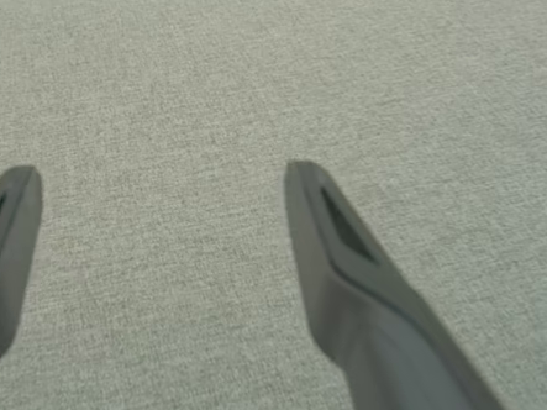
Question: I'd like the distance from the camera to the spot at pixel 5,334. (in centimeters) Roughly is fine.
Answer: 8 cm

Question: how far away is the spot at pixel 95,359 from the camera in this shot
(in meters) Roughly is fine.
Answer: 0.19 m

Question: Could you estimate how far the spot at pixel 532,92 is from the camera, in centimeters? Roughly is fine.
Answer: 30 cm

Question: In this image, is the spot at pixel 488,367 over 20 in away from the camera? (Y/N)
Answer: N

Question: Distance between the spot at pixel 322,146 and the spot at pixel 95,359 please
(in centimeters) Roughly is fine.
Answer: 13 cm

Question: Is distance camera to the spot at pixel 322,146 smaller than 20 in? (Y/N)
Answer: Y

